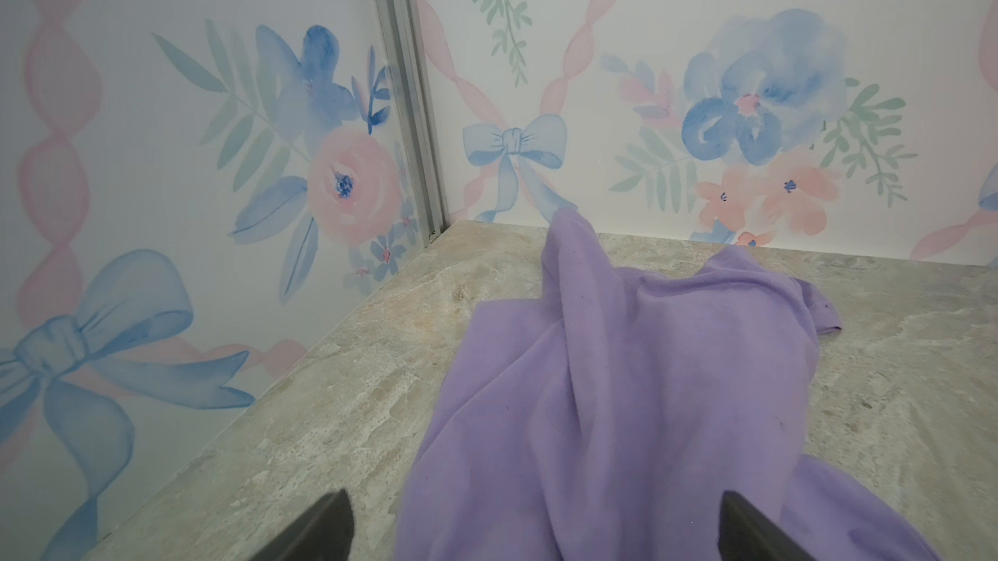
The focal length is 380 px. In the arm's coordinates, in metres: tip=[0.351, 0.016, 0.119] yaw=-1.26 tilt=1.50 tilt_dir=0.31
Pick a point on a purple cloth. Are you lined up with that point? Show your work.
Purple cloth: at (624, 397)
Spot straight below the gripper: below the image
Gap right in the image ≈ 0.054 m
Gap up in the image ≈ 0.107 m
Image right, in the arm's axes = (cos(yaw), sin(yaw)) = (cos(-1.26), sin(-1.26)) = (0.306, -0.952)
Image up, in the arm's axes = (-sin(yaw), cos(yaw)) = (0.952, 0.306)
Move = gap right * image right + gap up * image up = 0.054 * (0.306, -0.952) + 0.107 * (0.952, 0.306) = (0.118, -0.019) m
New position = tip + move = (0.351, 0.016) + (0.118, -0.019) = (0.469, -0.003) m
Distance to move = sqrt(0.118^2 + (-0.019)^2) = 0.120 m
Lined up (within 0.02 m)? 0.120 >= 0.02, so no
